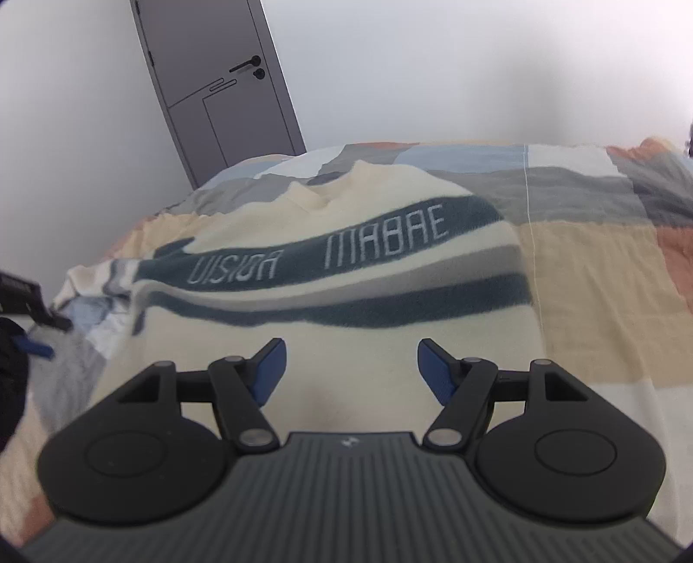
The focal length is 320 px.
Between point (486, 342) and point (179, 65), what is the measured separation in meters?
1.857

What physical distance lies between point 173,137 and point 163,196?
362mm

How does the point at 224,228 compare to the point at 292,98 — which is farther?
the point at 292,98

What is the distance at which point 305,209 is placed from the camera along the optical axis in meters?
0.503

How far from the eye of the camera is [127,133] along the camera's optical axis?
4.339 ft

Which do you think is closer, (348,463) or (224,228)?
(348,463)

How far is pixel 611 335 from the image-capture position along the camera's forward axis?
20.4 centimetres

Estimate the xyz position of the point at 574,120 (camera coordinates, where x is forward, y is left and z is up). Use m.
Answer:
(0.821, -0.776, 0.533)

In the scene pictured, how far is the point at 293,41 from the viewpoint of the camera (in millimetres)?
1034

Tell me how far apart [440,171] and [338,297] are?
1.170 feet

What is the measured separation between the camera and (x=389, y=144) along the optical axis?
2.346 ft

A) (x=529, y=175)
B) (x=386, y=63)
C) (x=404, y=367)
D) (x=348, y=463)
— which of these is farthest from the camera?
(x=386, y=63)

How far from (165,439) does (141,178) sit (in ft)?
6.201

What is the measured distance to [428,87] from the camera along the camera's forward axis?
98.2 centimetres

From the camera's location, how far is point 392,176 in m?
0.451

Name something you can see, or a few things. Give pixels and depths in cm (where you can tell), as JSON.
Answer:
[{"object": "patchwork cover", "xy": [576, 195], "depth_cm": 36.7}, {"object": "cream sweater", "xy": [347, 347]}, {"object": "bed", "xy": [607, 269], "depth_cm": 25.9}]

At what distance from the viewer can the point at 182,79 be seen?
1310mm

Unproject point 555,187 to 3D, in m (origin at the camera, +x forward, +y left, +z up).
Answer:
(0.397, -0.304, 0.129)
